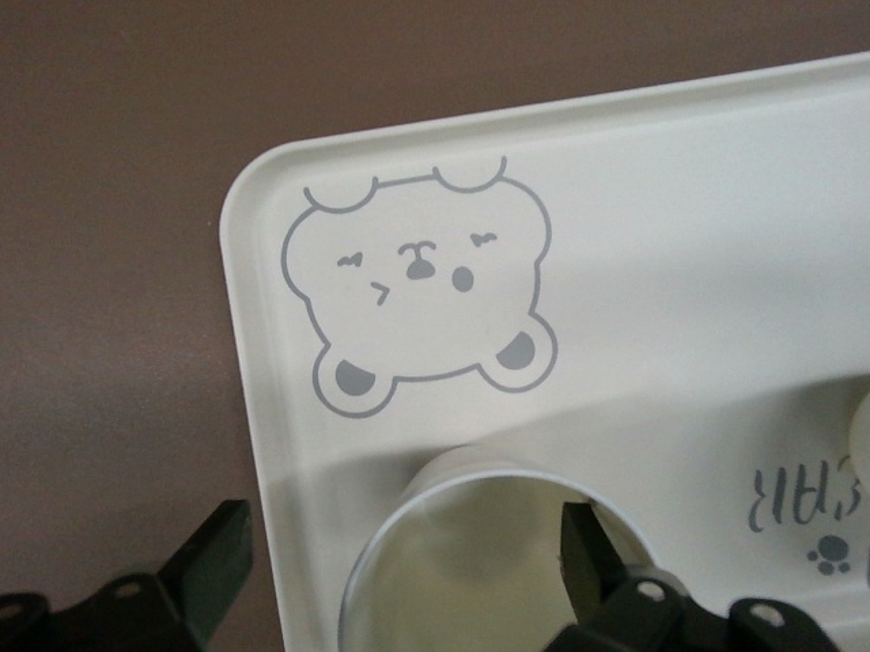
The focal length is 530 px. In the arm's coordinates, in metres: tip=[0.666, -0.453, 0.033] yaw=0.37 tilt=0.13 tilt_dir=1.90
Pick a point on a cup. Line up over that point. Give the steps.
Cup: at (457, 573)
Where the gripper would land: (412, 499)
Offset right in the image ≈ 0.017 m
Offset up in the image ≈ -0.029 m
Image right, in the arm's axes = (cos(yaw), sin(yaw)) = (cos(0.37), sin(0.37)) = (0.932, 0.362)
Image up, in the arm's axes = (-sin(yaw), cos(yaw)) = (-0.362, 0.932)
Move = offset right × image right + offset up × image up = 0.017 × (0.932, 0.362) + (-0.029) × (-0.362, 0.932) = (0.026, -0.021) m
Goal = tip + move = (0.666, -0.453) + (0.026, -0.021) = (0.692, -0.474) m
Distance to move = √(0.026² + (-0.021)²) = 0.033 m
Lined up to begin with (within 0.02 m)? 0.033 ≥ 0.02, so no
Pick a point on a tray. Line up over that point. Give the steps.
Tray: at (612, 288)
Where the gripper would land: (412, 499)
Offset right in the image ≈ 0.079 m
Offset up in the image ≈ 0.079 m
Image right, in the arm's axes = (cos(yaw), sin(yaw)) = (cos(0.37), sin(0.37)) = (0.932, 0.362)
Image up, in the arm's axes = (-sin(yaw), cos(yaw)) = (-0.362, 0.932)
Move = offset right × image right + offset up × image up = 0.079 × (0.932, 0.362) + 0.079 × (-0.362, 0.932) = (0.045, 0.102) m
Goal = tip + move = (0.666, -0.453) + (0.045, 0.102) = (0.711, -0.351) m
Distance to move = √(0.045² + 0.102²) = 0.111 m
Lined up to begin with (within 0.02 m)? 0.111 ≥ 0.02, so no
